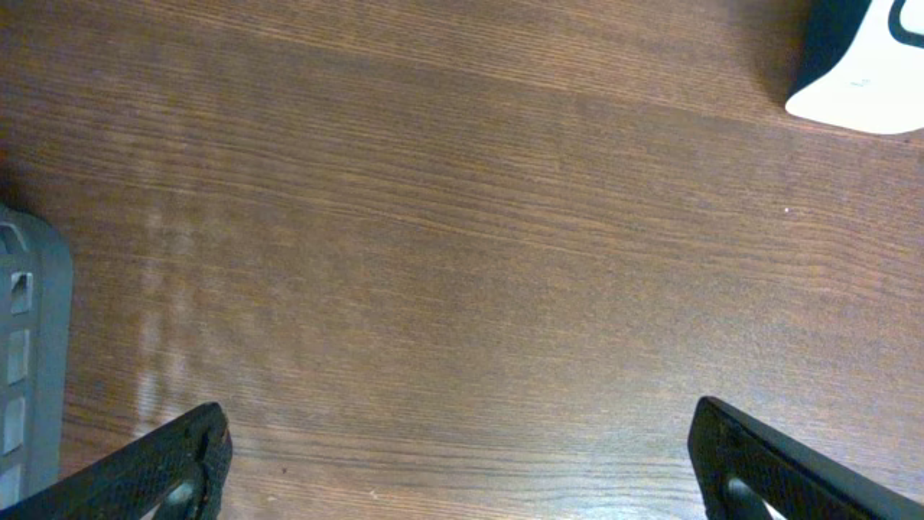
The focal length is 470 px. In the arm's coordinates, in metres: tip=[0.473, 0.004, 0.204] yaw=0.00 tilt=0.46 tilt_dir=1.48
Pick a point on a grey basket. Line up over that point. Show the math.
Grey basket: at (36, 267)
Going straight down, the gripper lands at: (447, 314)
Gap right in the image ≈ -0.232 m
Gap up in the image ≈ 0.027 m
Image right, in the arm's axes = (cos(yaw), sin(yaw)) = (cos(0.00), sin(0.00)) = (1.000, 0.000)
Image up, in the arm's axes = (-sin(yaw), cos(yaw)) = (0.000, 1.000)
Move = gap right × image right + gap up × image up = -0.232 × (1.000, 0.000) + 0.027 × (0.000, 1.000) = (-0.232, 0.027) m
Target = tip + move = (0.473, 0.004) + (-0.232, 0.027) = (0.241, 0.031) m
Distance to move = √((-0.232)² + 0.027²) = 0.234 m
Lined up before moving (within 0.02 m)? 0.234 ≥ 0.02, so no
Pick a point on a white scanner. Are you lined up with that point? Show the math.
White scanner: at (858, 91)
Going straight down, the gripper lands at: (447, 314)
Gap right in the image ≈ 0.241 m
Gap up in the image ≈ 0.139 m
Image right, in the arm's axes = (cos(yaw), sin(yaw)) = (cos(0.00), sin(0.00)) = (1.000, 0.000)
Image up, in the arm's axes = (-sin(yaw), cos(yaw)) = (0.000, 1.000)
Move = gap right × image right + gap up × image up = 0.241 × (1.000, 0.000) + 0.139 × (0.000, 1.000) = (0.241, 0.139) m
Target = tip + move = (0.473, 0.004) + (0.241, 0.139) = (0.714, 0.143) m
Distance to move = √(0.241² + 0.139²) = 0.278 m
Lined up (within 0.02 m)? 0.278 ≥ 0.02, so no
